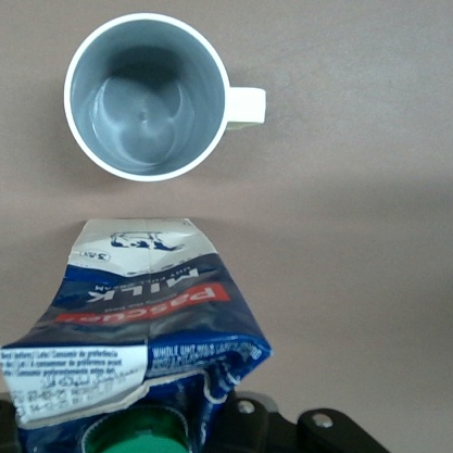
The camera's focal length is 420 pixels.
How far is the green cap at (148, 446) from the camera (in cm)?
11.0
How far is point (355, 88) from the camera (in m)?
0.304
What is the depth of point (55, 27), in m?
0.284
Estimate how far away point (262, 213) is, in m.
0.315
